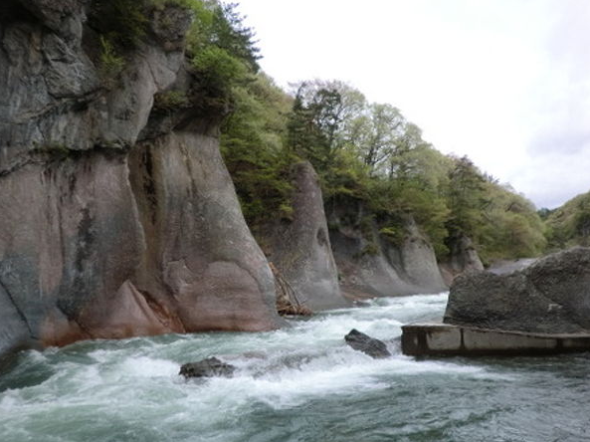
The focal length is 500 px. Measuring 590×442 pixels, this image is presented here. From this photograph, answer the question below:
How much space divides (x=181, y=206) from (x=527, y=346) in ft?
33.7

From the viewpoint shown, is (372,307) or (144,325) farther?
(372,307)

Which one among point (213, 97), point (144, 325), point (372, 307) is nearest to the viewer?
point (144, 325)

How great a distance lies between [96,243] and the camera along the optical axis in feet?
40.6

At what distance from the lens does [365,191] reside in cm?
3385

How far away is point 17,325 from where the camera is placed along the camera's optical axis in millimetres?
9937

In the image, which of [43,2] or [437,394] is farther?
[43,2]

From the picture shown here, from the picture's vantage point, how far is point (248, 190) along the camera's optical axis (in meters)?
23.9

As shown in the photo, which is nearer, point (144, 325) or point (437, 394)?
point (437, 394)

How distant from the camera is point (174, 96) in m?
15.3

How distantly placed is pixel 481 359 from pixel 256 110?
1656 cm

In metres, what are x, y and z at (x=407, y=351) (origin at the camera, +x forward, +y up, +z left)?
(10.65, -2.81, -2.41)

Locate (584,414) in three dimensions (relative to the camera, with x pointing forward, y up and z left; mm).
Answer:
(6254, -2425, -3626)

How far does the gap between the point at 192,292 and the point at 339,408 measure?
855cm

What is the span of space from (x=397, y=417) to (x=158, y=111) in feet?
39.5

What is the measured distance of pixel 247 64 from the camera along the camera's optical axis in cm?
2299

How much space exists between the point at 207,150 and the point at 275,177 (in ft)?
25.1

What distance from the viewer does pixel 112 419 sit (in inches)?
250

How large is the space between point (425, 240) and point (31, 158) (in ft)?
105

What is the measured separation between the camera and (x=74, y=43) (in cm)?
1136

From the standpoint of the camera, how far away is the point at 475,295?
10989 millimetres

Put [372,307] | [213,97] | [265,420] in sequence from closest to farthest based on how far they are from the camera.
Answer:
[265,420]
[213,97]
[372,307]

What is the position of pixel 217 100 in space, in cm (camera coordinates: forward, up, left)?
(1672, 408, 262)
